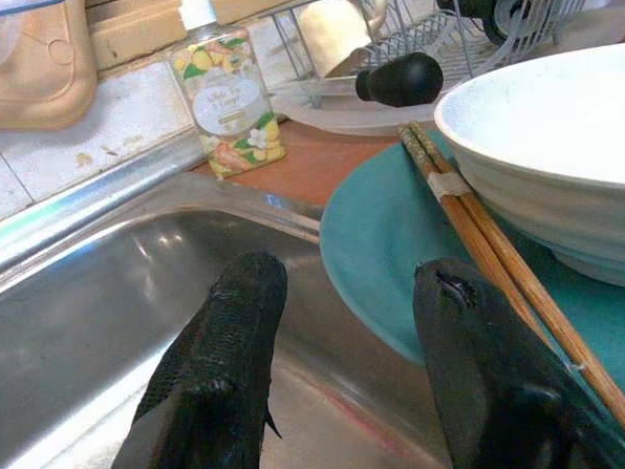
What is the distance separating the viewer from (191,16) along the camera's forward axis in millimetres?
360

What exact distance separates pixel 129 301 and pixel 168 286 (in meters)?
0.036

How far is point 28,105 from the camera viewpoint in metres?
0.378

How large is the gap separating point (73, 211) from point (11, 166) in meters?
0.068

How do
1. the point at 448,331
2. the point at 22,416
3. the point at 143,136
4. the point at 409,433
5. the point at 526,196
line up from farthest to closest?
the point at 143,136, the point at 22,416, the point at 409,433, the point at 526,196, the point at 448,331

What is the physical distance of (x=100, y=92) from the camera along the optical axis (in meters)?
0.429

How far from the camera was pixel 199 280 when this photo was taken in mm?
399

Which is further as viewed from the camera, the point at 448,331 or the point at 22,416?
the point at 22,416

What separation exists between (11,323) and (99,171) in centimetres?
17.6

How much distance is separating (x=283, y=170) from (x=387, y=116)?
10.5 cm

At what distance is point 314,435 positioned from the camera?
13.46 inches

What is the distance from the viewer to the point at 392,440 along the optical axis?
31.1 cm

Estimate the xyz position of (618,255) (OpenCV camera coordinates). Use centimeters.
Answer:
(9.1, 0.6, 12.5)

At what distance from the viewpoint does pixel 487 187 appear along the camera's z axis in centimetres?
14.9

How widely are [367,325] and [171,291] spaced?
0.307 metres

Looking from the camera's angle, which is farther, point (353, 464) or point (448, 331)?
point (353, 464)

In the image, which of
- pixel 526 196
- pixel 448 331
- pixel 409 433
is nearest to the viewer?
pixel 448 331

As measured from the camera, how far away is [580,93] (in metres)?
0.218

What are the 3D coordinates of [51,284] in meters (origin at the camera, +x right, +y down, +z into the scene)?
(-0.217, 0.042, 0.350)

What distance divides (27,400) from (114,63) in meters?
0.330

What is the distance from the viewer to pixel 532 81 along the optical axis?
0.219m

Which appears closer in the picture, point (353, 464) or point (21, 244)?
point (353, 464)

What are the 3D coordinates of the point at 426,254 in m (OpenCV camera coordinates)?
(0.050, 0.009, 0.187)
